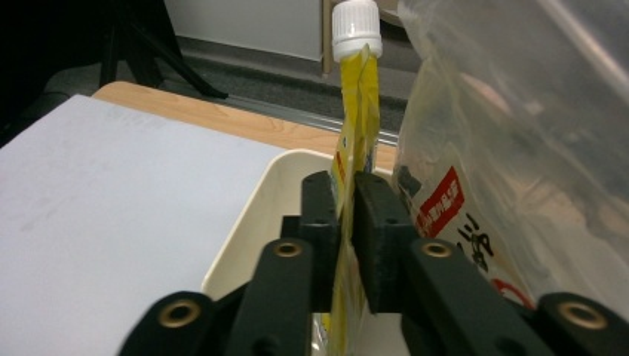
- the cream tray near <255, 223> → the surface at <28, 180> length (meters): 0.30
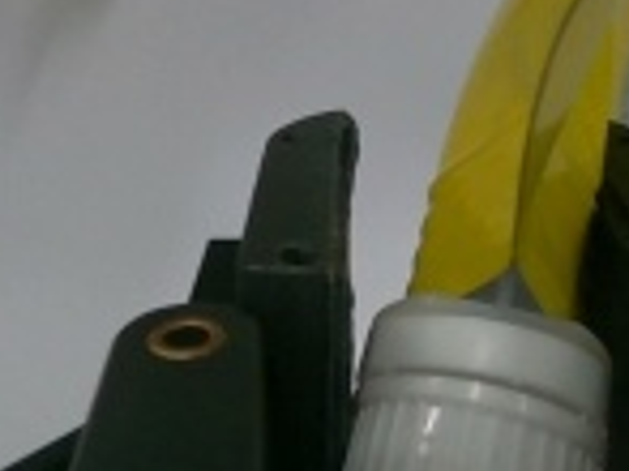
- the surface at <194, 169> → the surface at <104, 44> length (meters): 0.05
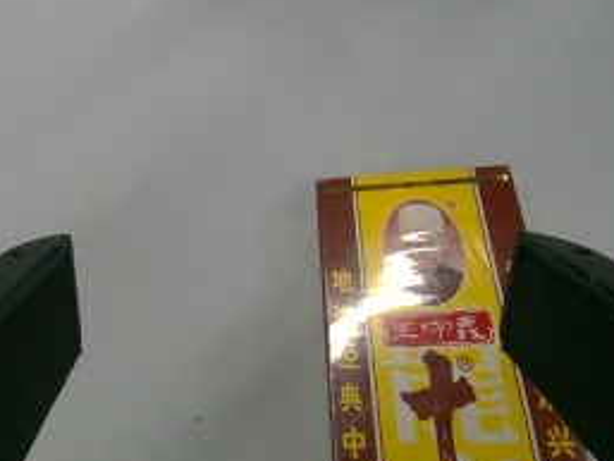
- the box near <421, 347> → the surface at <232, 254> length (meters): 0.07
